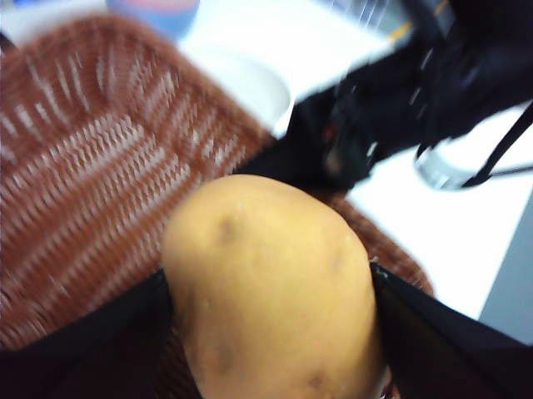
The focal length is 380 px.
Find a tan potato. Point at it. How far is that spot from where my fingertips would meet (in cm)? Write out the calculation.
Where the fingertips would meet: pixel (272, 276), depth ≈ 13.3 cm
Tan potato: pixel (267, 269), depth ≈ 9.5 cm
Forward = object depth − fingertip depth = 9.5 − 13.3 = -3.8 cm
Right of the fingertips ≈ -0.1 cm
Down from the fingertips ≈ -0.9 cm
Distance = √(forward² + right² + down²) = √((-3.8)² + (-0.1)² + (-0.9)²) = 3.9 cm
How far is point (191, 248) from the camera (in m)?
0.10
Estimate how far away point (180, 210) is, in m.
0.12
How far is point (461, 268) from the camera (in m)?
0.46
